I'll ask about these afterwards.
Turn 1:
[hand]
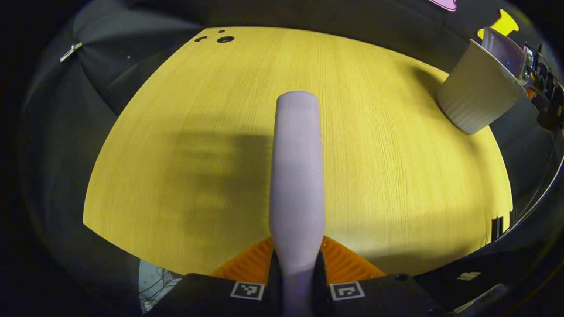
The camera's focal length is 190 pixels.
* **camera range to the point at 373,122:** 0.31 m
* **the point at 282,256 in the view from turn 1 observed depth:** 0.10 m
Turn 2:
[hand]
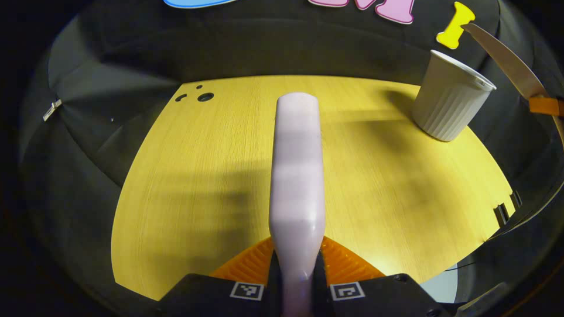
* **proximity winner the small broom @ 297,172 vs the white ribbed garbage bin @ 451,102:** The small broom
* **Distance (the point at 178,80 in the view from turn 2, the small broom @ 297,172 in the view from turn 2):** 0.67 m
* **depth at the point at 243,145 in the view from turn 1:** 0.27 m
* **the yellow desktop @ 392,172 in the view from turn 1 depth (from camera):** 0.26 m
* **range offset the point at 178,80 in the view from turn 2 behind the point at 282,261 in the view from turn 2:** 0.45 m
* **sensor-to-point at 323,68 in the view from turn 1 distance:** 0.38 m
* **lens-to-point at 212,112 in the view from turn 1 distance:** 0.30 m
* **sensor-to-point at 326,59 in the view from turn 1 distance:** 0.40 m
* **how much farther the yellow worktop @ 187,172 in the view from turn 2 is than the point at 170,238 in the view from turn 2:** 0.09 m
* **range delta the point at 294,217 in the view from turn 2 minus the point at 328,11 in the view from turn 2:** -0.25 m
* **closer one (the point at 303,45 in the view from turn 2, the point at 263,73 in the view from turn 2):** The point at 303,45 in the view from turn 2
